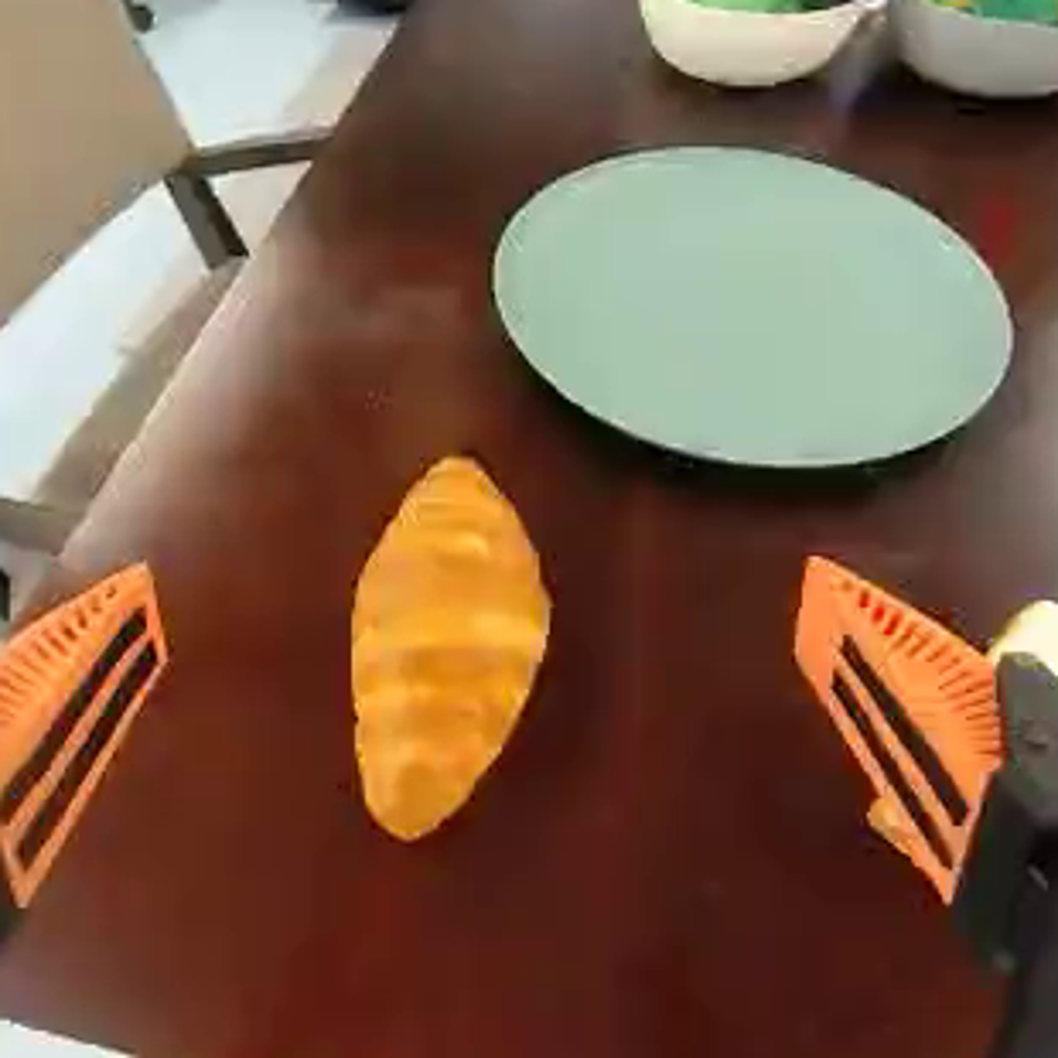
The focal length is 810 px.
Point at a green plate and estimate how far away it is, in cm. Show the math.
Location: (752, 308)
Opposite edges: (494, 295), (1012, 323)
Size in pixels = √((1012 − 494)² + (323 − 295)²) = 519 px
Physical size ≈ 25.2 cm
Distance from the camera = focal length × physical size / size in pixels = 810 × 25.2 / 519 = 39.3 cm
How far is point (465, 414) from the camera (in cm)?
37.7
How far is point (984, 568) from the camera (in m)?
0.315
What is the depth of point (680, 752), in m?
0.270
